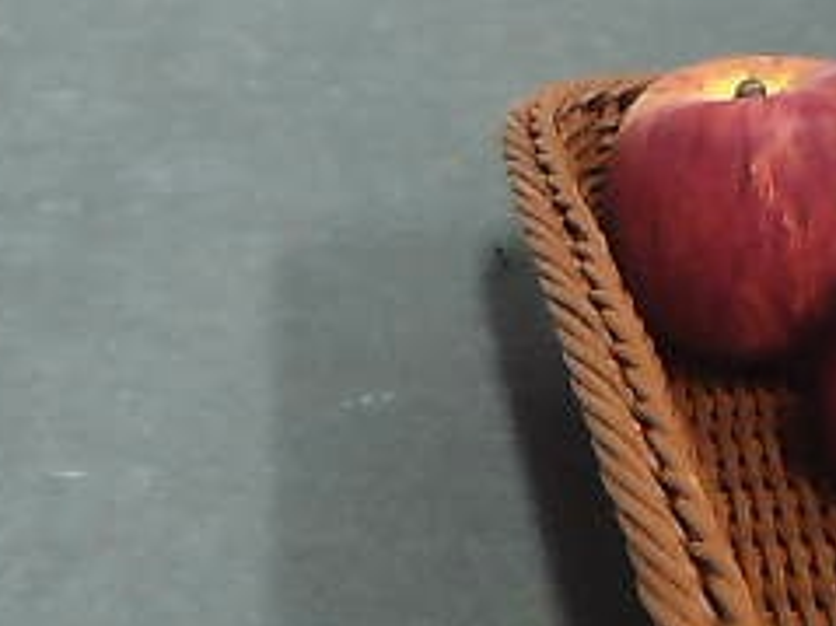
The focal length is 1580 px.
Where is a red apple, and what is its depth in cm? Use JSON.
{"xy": [757, 180], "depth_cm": 35.2}
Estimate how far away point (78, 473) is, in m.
0.373
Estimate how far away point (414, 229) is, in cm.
48.8
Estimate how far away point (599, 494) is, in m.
0.363
